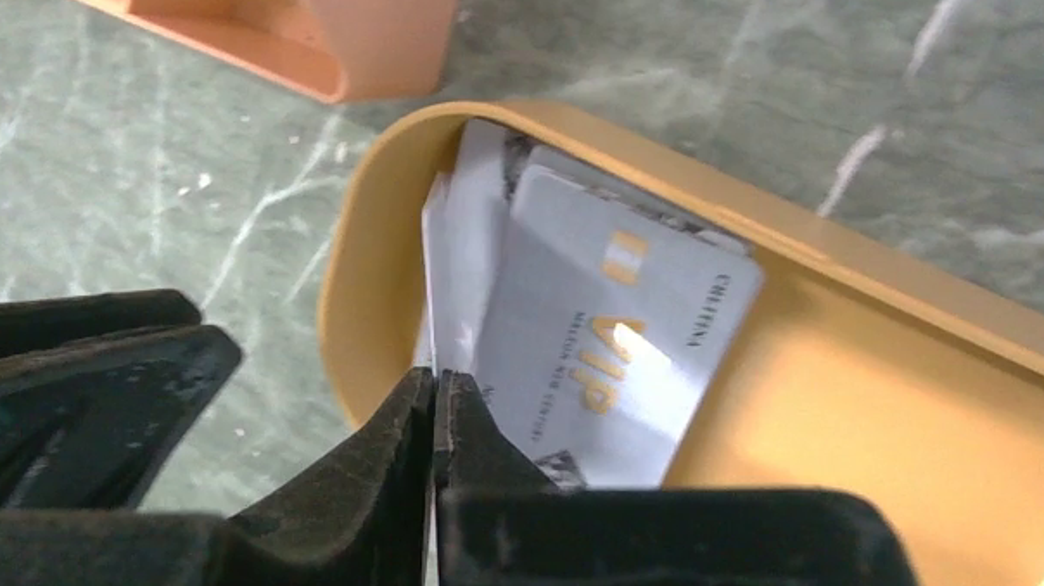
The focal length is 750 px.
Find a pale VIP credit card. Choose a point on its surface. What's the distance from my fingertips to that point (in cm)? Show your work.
Where the fingertips would meet: at (439, 390), depth ≈ 14.9 cm
Pale VIP credit card: at (619, 299), depth ≈ 17.2 cm
Ahead = object depth - fingertip depth = 17.2 - 14.9 = 2.3 cm
Right of the fingertips ≈ 4.0 cm
Down from the fingertips ≈ -1.8 cm
Total distance = √(ahead² + right² + down²) = √(2.3² + 4.0² + (-1.8)²) = 5.0 cm
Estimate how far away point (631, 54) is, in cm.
18.8
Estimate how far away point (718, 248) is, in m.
0.16
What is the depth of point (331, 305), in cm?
20.1
